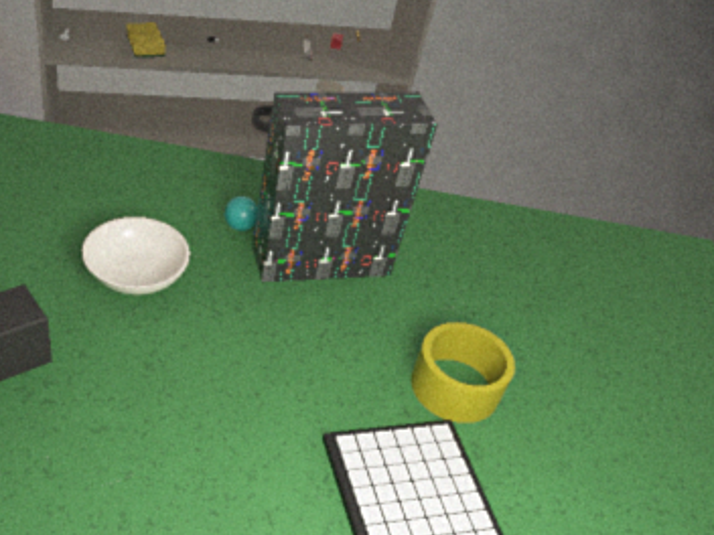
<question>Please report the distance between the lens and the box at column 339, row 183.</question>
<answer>About 87.6 cm.</answer>
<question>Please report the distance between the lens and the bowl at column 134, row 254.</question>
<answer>About 93.0 cm.</answer>
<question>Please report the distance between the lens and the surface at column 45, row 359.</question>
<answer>About 79.0 cm.</answer>
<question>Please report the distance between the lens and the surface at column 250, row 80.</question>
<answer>About 286.9 cm.</answer>
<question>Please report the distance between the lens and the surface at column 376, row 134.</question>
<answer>About 84.7 cm.</answer>
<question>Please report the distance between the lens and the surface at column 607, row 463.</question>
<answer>About 85.0 cm.</answer>
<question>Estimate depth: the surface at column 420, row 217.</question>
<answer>About 108.4 cm.</answer>
